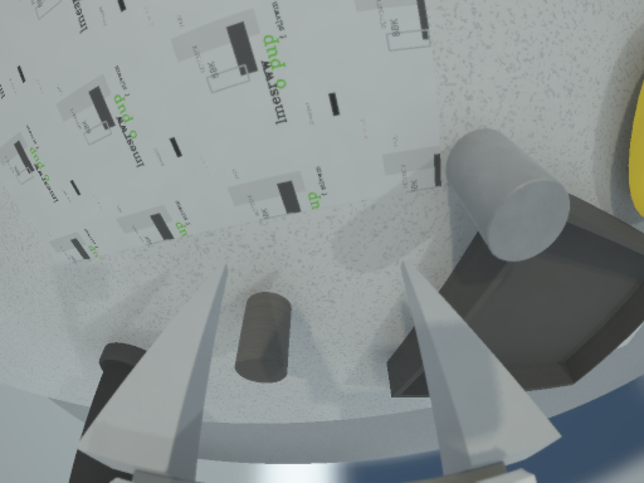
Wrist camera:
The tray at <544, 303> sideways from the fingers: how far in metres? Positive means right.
0.204

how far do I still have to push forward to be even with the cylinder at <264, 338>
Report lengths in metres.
0.019

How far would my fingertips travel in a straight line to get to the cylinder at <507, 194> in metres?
0.082

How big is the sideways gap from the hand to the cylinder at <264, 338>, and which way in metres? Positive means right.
-0.032

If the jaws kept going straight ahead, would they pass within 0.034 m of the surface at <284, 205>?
Yes.

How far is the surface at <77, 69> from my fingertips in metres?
0.163

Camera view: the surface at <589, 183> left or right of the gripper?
right

